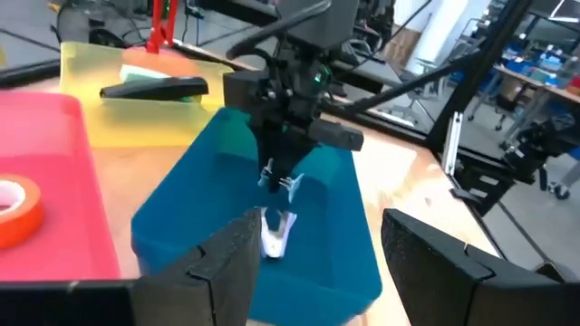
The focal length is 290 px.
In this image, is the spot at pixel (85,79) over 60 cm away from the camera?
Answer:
no
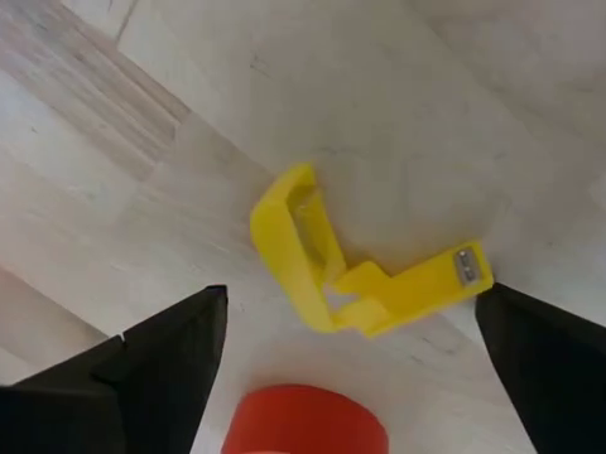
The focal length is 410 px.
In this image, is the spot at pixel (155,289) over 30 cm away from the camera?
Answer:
no
